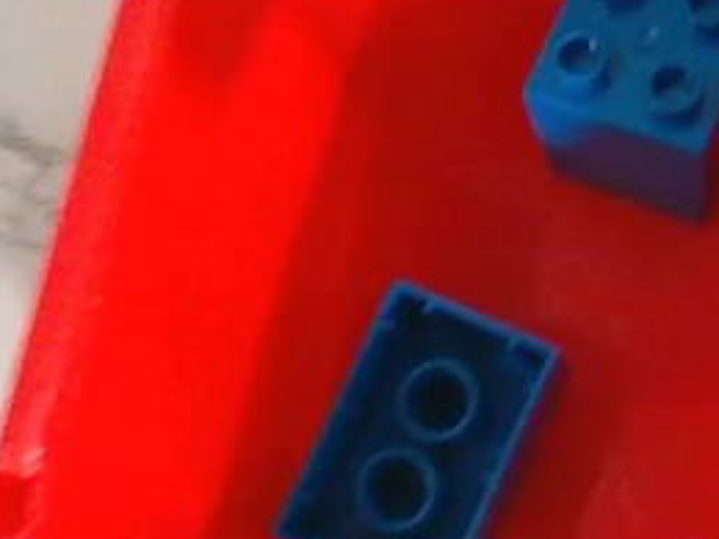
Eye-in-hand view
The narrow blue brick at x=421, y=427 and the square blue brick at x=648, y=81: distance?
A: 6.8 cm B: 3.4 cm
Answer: A
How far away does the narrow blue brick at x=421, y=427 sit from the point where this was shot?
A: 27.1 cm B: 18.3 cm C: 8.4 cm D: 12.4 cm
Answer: B
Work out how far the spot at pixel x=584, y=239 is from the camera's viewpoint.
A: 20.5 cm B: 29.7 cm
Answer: A
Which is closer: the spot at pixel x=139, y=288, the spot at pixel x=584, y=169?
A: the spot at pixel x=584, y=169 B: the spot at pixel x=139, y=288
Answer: B
